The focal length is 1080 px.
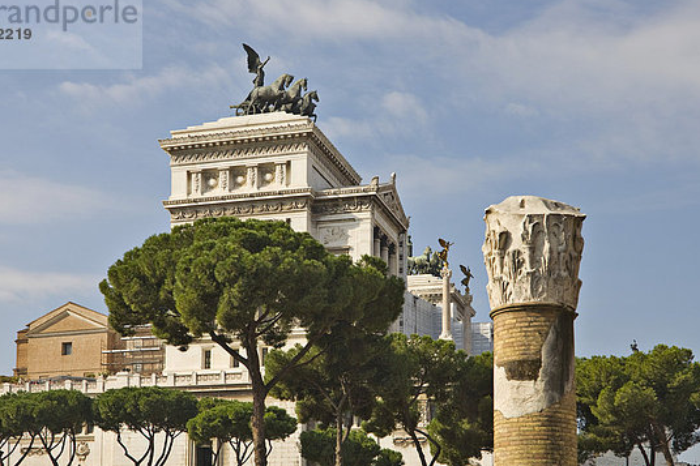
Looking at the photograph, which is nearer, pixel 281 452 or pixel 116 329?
pixel 116 329

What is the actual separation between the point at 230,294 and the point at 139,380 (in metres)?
37.2

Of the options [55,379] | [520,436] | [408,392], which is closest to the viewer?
[520,436]

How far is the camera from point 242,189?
77477 mm

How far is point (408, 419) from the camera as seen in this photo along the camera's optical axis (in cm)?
4618

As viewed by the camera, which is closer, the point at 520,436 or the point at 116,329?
the point at 520,436

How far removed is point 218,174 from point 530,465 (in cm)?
6158

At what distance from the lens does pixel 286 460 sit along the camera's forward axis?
6807 centimetres

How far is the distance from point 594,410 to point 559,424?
28.3 metres

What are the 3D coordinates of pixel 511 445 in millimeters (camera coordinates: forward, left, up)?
(19018, -2830, -3736)

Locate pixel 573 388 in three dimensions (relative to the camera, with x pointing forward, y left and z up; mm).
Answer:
(19596, -4046, -2808)

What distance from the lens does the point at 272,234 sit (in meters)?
39.6

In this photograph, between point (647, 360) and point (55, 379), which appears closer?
point (647, 360)

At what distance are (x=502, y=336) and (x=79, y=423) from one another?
45.3 meters

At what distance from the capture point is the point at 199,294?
120 ft

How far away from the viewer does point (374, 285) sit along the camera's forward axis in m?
39.7

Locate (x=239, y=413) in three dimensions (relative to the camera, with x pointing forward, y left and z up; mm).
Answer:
(55742, 5694, -9298)

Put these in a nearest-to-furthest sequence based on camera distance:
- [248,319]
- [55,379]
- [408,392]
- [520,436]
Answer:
1. [520,436]
2. [248,319]
3. [408,392]
4. [55,379]

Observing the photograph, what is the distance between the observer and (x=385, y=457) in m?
59.5

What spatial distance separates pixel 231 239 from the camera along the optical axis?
38.4 metres

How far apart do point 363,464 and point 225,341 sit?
2111 cm

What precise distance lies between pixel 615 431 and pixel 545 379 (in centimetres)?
2867

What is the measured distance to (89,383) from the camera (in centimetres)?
7223
